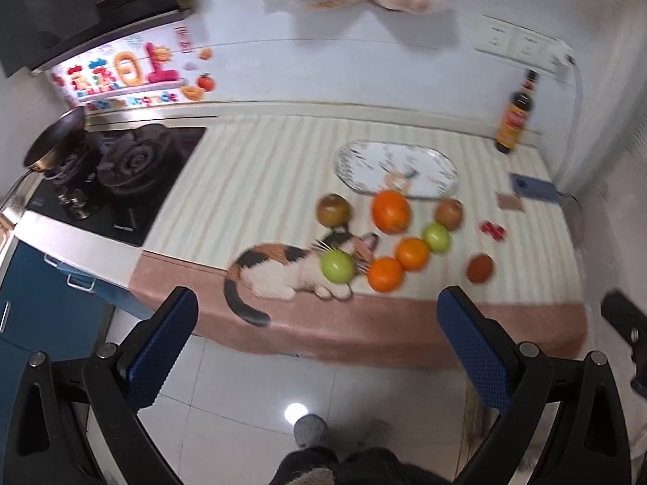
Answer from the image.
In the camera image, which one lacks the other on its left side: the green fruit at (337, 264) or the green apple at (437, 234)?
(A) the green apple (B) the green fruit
B
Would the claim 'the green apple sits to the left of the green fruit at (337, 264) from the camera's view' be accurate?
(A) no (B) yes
A
